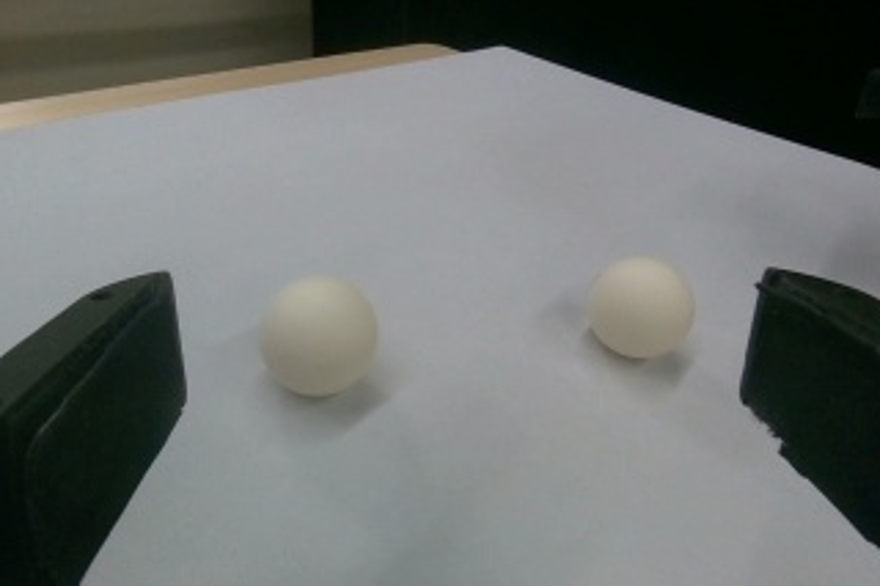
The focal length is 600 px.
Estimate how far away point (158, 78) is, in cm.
151.3
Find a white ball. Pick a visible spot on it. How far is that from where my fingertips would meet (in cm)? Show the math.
Where the fingertips would meet: at (452, 295), depth ~ 11.4 cm
White ball: at (317, 328), depth ~ 18.7 cm
Ahead = object depth - fingertip depth = 18.7 - 11.4 = 7.3 cm
Right of the fingertips ~ -3.6 cm
Down from the fingertips ~ 1.5 cm
Straight-line distance = sqrt(ahead**2 + right**2 + down**2) = sqrt(7.3**2 + (-3.6)**2 + 1.5**2) = 8.3 cm
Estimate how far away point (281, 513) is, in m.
0.17
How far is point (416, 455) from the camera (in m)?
0.19
